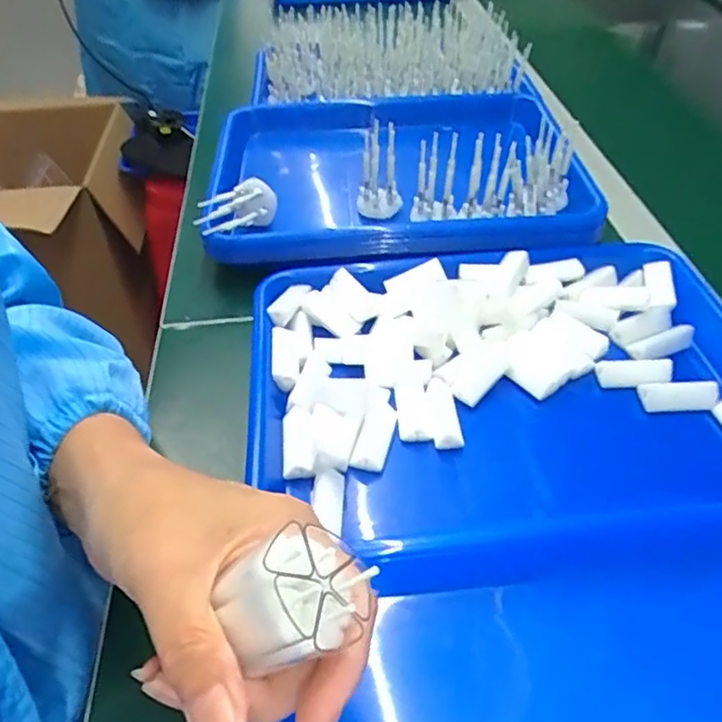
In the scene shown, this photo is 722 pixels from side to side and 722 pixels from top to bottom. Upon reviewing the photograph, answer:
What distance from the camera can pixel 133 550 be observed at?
20.9 centimetres

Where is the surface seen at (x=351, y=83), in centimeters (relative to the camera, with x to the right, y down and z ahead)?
(-1.2, -33.0, 72.6)

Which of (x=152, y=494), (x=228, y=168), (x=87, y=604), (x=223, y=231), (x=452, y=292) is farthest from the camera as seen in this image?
(x=228, y=168)

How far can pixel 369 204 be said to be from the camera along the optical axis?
530mm

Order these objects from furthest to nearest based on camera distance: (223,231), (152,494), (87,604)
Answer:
(223,231)
(87,604)
(152,494)

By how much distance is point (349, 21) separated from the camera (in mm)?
758

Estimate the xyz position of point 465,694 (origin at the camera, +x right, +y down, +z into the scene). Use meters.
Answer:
(0.053, 0.169, 0.310)

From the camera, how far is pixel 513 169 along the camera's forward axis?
1.539 feet

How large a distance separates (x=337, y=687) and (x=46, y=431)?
0.547ft

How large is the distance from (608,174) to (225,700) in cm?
58.3

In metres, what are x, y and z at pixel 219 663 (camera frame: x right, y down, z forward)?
(-0.043, 0.093, 0.188)

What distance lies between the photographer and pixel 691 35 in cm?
104.3

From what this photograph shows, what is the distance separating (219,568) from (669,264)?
0.407 metres

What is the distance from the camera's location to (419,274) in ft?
1.503

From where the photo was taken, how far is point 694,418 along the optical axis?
0.389m

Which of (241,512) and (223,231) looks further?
(223,231)

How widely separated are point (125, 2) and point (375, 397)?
1276mm

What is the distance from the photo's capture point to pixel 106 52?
53.33 inches

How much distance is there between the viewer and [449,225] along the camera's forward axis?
1.576 ft

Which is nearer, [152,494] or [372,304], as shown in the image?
[152,494]

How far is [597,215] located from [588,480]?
236 mm

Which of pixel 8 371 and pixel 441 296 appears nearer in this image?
pixel 8 371

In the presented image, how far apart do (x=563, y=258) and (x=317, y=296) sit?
0.642 feet
